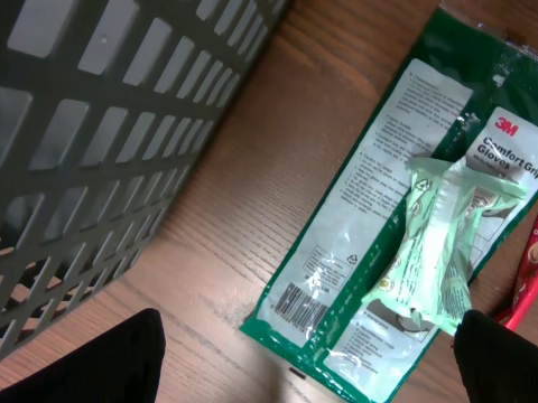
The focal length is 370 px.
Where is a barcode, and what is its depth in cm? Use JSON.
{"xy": [302, 311], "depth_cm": 29.4}
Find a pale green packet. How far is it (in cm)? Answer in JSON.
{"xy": [421, 289], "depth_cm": 24.2}
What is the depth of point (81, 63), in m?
0.106
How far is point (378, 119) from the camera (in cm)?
27.4
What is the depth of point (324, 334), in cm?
29.3
